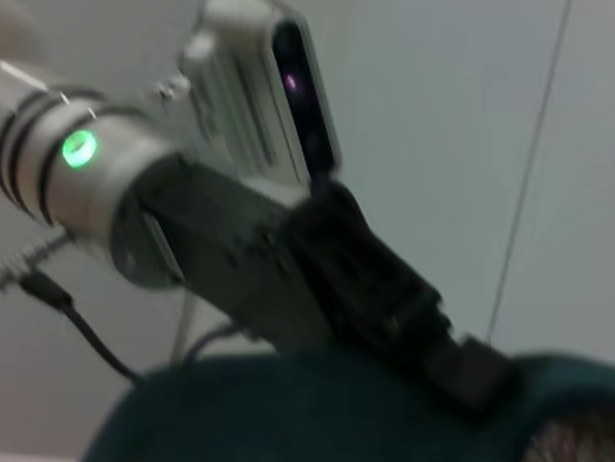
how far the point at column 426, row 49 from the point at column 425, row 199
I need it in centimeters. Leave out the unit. 14.4
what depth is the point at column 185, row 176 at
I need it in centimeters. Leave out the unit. 32.6
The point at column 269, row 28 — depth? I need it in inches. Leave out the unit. 13.2
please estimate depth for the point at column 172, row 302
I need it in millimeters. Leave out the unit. 1393
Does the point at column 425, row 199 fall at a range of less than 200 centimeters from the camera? yes
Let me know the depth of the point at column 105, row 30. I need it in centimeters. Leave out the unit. 132.4
